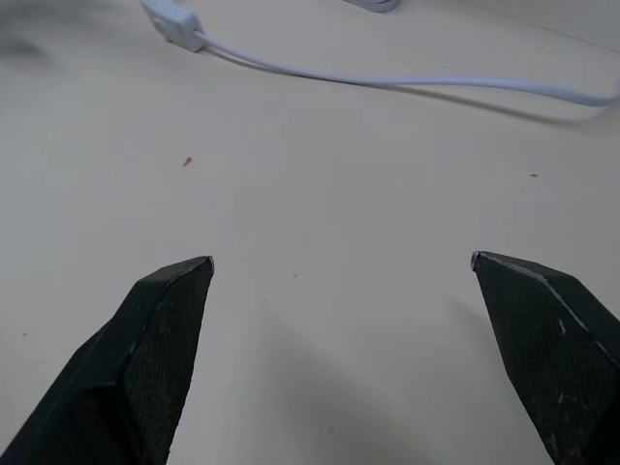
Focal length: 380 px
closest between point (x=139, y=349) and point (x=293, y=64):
point (x=139, y=349)
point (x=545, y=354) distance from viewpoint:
7.1 cm
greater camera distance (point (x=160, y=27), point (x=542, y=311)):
point (x=160, y=27)
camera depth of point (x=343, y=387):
12.5 cm
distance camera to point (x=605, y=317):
6.5 cm
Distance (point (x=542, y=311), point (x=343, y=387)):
7.1 cm
